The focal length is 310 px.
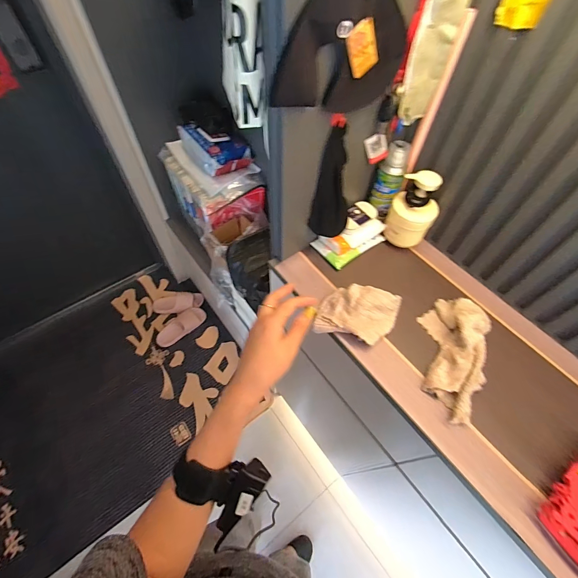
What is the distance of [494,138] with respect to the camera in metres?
0.439

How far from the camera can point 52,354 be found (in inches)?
56.79

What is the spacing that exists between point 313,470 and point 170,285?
3.920ft

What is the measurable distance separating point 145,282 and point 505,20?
1700 millimetres

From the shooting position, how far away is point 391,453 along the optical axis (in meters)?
0.594

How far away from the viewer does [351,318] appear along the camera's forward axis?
50.2cm

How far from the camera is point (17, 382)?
139.3 centimetres

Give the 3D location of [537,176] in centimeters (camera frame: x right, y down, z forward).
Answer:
(33.5, -15.2, 42.2)

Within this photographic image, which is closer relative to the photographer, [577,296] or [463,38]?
[463,38]

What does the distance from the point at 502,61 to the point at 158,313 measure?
61.79 inches

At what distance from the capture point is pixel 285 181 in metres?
0.436

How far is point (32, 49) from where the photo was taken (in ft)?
2.907

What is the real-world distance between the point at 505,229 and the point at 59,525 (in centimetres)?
169.3

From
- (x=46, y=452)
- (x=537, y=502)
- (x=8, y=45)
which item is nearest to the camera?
(x=537, y=502)

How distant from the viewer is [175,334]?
151.7 cm

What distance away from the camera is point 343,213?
1.772 ft

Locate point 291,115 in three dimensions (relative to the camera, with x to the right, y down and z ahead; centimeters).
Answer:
(0.3, -20.3, 36.5)

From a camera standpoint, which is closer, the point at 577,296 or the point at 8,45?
the point at 577,296

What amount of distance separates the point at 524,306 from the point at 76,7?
3.914 feet

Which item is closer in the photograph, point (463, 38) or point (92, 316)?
point (463, 38)

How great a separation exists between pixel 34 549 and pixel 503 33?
6.101 ft

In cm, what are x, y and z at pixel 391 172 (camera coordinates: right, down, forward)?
(17.7, -20.1, 53.9)

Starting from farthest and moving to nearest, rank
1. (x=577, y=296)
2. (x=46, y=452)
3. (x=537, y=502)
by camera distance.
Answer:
(x=46, y=452) → (x=577, y=296) → (x=537, y=502)
